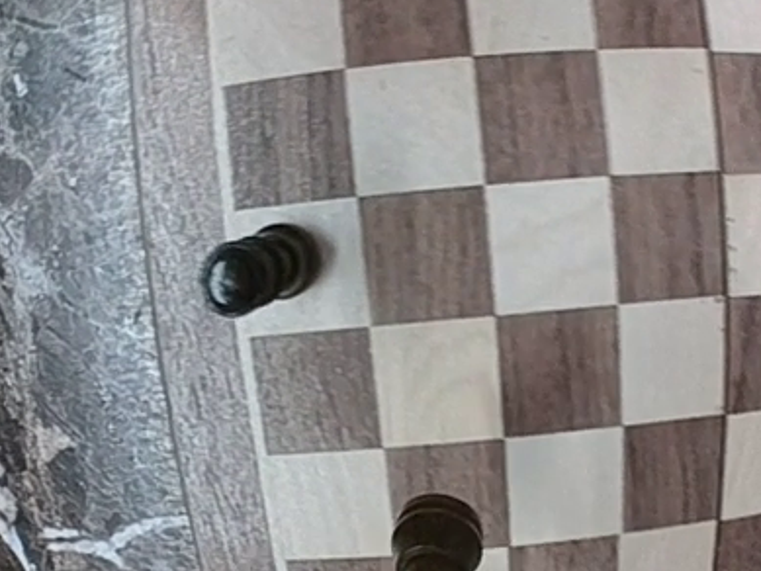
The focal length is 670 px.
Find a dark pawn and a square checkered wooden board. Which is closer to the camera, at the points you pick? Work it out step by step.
Dark pawn: at (263, 268), depth ~ 11.3 cm
Square checkered wooden board: at (583, 131), depth ~ 14.9 cm
Compare the depths: 11.3 < 14.9
Answer: dark pawn
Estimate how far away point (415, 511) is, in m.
0.124
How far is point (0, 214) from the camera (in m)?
0.180
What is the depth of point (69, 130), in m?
0.176
